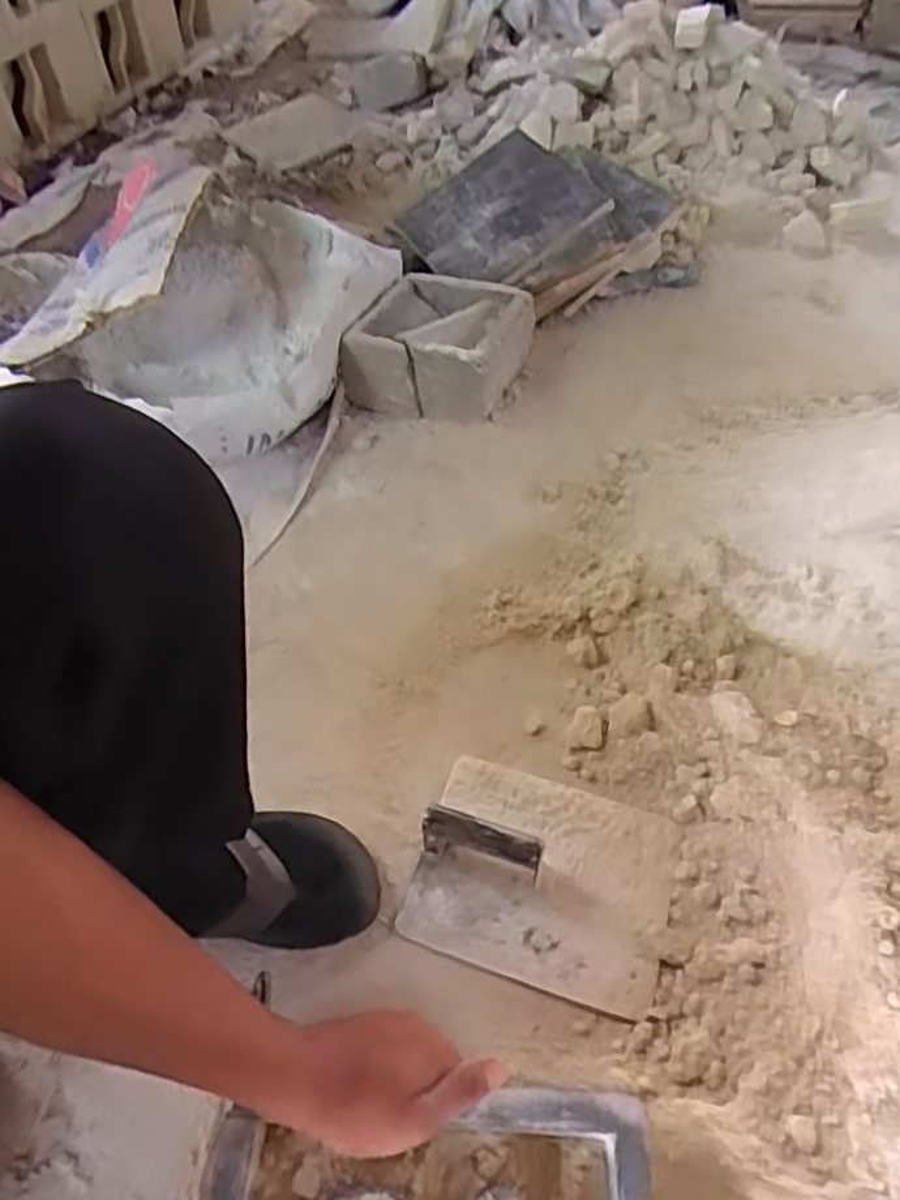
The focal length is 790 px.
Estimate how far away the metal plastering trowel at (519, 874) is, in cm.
64.0
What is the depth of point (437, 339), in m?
1.006
